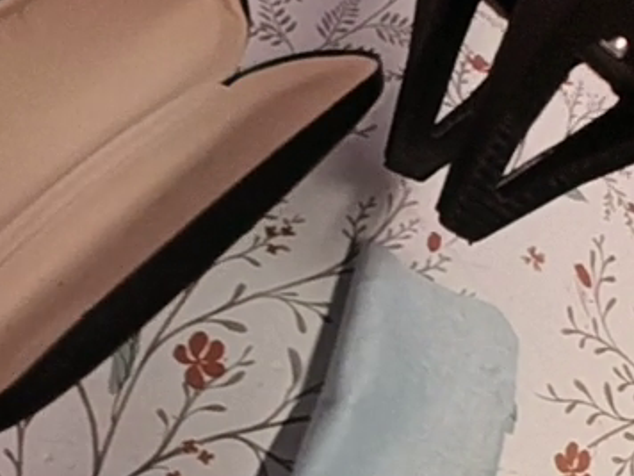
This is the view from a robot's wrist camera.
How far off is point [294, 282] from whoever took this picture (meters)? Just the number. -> 0.185
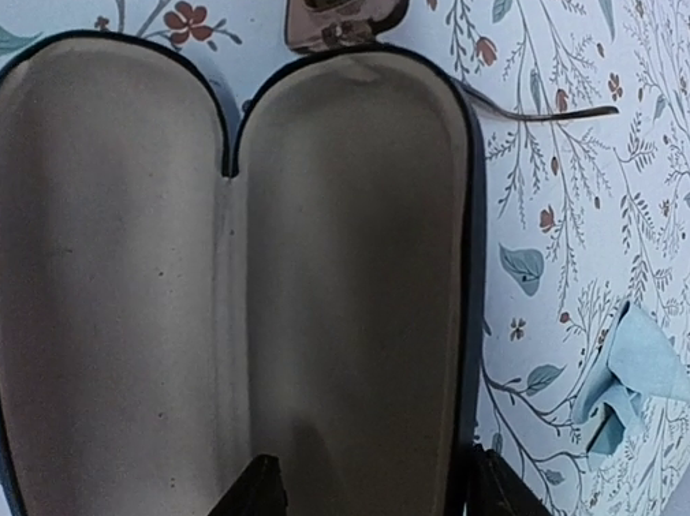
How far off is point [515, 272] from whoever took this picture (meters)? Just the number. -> 0.182
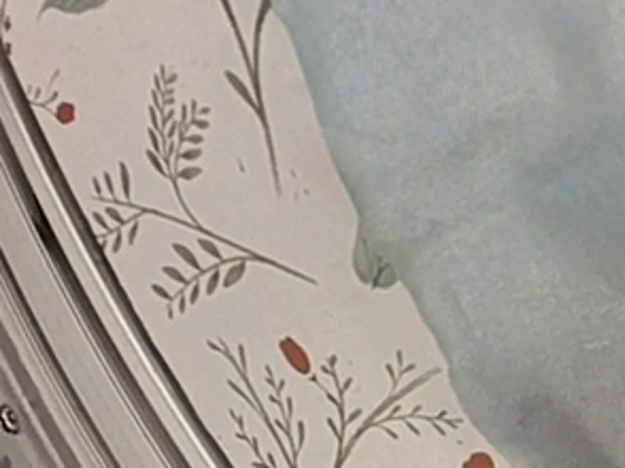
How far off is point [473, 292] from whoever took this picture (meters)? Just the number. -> 0.122
